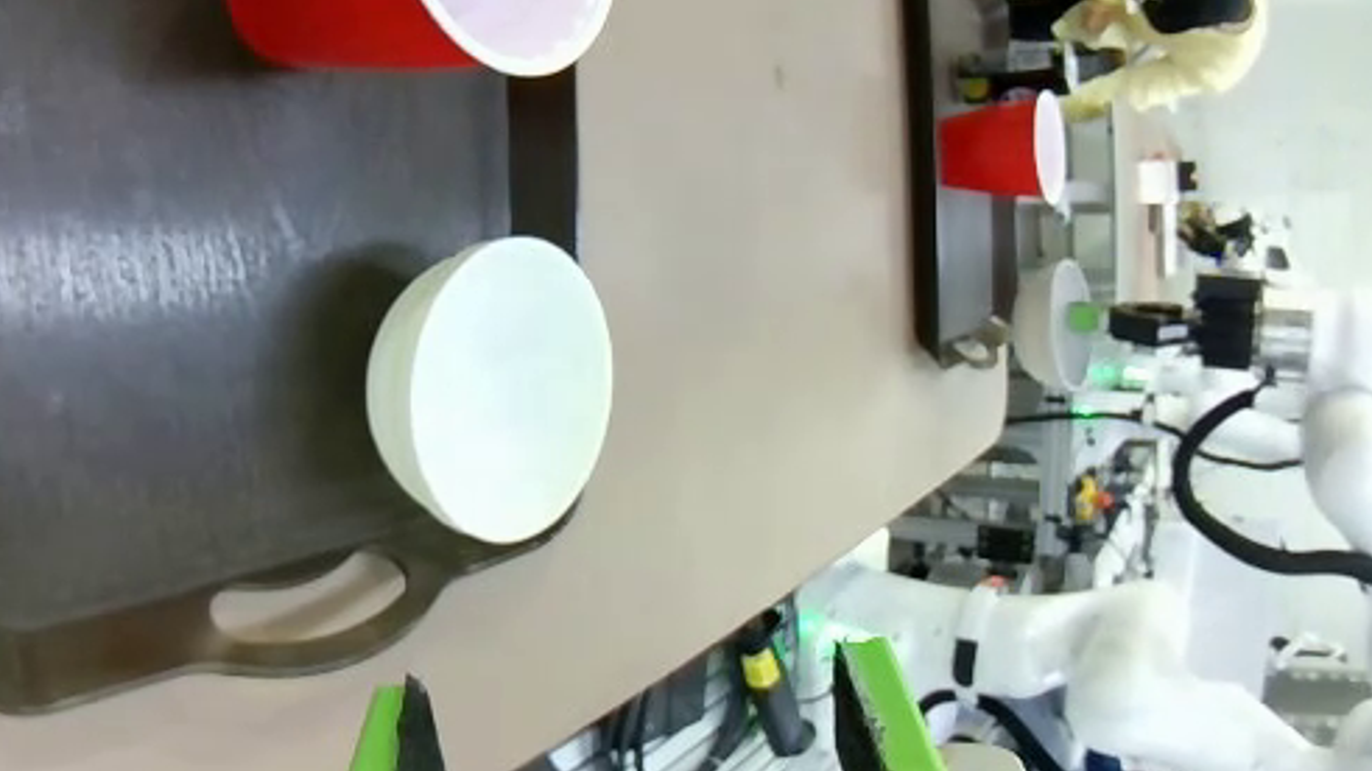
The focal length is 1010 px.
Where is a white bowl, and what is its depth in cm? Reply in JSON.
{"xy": [493, 389], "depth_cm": 38.1}
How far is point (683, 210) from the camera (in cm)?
58.8
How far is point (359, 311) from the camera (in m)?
0.407
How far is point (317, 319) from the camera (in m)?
0.391
